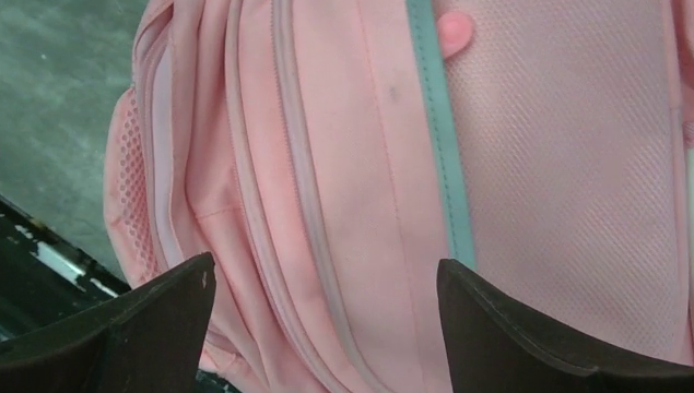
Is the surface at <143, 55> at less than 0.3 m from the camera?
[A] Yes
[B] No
[A] Yes
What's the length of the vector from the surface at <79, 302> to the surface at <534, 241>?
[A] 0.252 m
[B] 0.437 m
[A] 0.252 m
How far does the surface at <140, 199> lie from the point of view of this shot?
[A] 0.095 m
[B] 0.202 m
[B] 0.202 m
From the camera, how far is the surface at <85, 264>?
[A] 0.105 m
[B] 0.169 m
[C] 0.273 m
[C] 0.273 m
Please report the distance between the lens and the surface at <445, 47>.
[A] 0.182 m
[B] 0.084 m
[A] 0.182 m
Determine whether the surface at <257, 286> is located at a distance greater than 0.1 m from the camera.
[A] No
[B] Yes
[B] Yes
